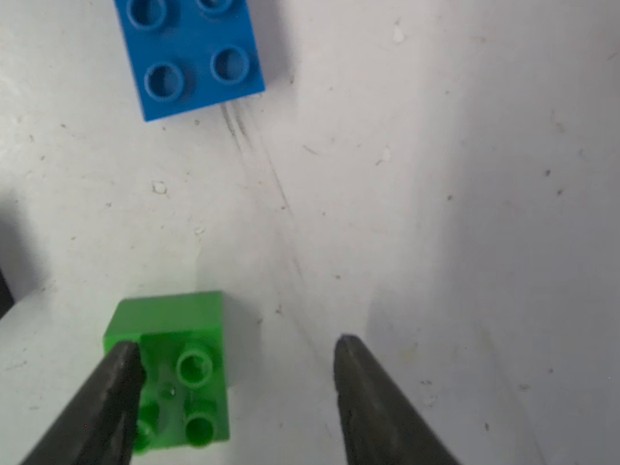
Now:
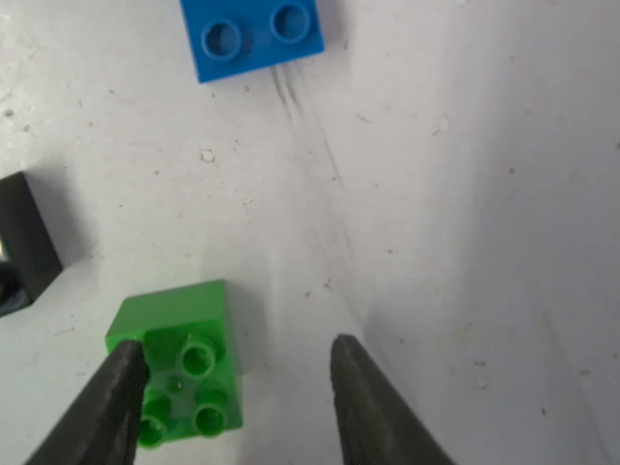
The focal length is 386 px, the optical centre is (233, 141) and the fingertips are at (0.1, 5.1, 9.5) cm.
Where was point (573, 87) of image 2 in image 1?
[504, 119]
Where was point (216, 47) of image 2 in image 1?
[160, 88]
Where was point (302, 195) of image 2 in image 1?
[253, 224]
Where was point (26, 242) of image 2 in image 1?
out of view
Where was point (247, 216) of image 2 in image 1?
[199, 245]
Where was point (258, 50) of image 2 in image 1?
[200, 91]
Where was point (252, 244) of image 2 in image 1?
[205, 273]
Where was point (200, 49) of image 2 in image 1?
[144, 91]
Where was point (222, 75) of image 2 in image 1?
[166, 114]
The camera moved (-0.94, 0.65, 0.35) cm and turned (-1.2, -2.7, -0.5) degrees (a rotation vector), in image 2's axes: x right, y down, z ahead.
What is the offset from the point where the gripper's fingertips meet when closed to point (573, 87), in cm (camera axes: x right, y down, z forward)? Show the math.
Match in image 1: (504, 119)
Lens distortion: small
Without the rotation = (504, 119) rotated by (1.2, 2.7, 0.5) degrees = (533, 112)
Disparity in x = 533 - 573 = -40 px
Pixels from centre = 533 - 233 = 300 px
Depth = (focal length · move right - pixels from centre · move ahead) / disparity = (386 · (-0.94) - 300 · 0.35) / (-40) = (-362.84 - 105) / (-40) = -467.84 / (-40) = 11.7 cm
Right of the camera ≈ 10.4 cm
Down from the camera ≈ -1.5 cm
Offset = (right, down, depth) - fingertips = (10.4, -1.5, 11.7) - (0.1, 5.1, 9.5) = (10.3, -6.6, 2.2) cm
Between the fingers? no
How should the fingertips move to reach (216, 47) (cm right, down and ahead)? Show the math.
Match in image 1: (160, 88)
Lens distortion: small
Without the rotation = (160, 88) rotated by (1.2, 2.7, 0.5) degrees = (179, 80)
Disparity in x = 179 - 216 = -37 px
Pixels from centre = 179 - 233 = -54 px
Depth = (focal length · move right - pixels from centre · move ahead) / disparity = (386 · (-0.94) - (-54) · 0.35) / (-37) = (-362.84 - (-18.9)) / (-37) = -343.94 / (-37) = 9.3 cm
Right of the camera ≈ -0.4 cm
Down from the camera ≈ -2.1 cm
Offset = (right, down, depth) - fingertips = (-0.4, -2.1, 9.3) - (0.1, 5.1, 9.5) = (-0.5, -7.2, -0.2) cm
Between the fingers? no
